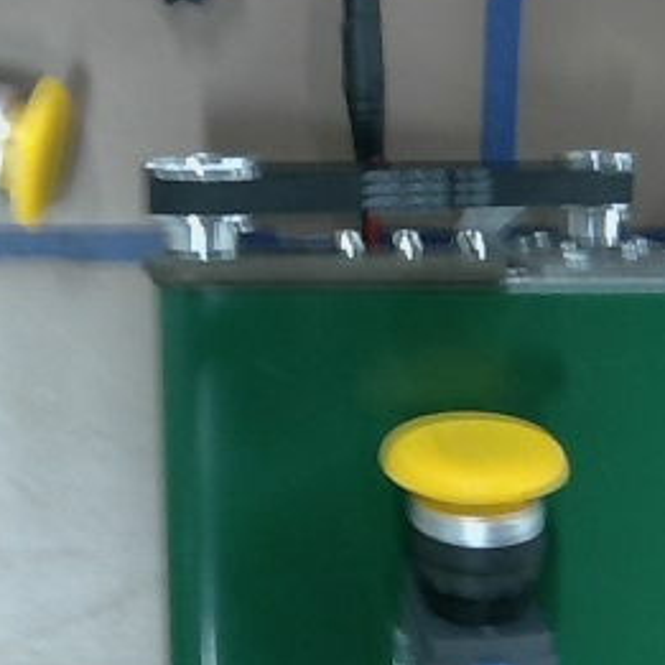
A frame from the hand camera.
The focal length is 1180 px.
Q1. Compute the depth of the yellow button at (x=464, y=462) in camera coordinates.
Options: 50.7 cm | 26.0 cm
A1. 26.0 cm

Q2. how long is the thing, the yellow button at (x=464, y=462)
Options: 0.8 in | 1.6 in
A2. 1.6 in

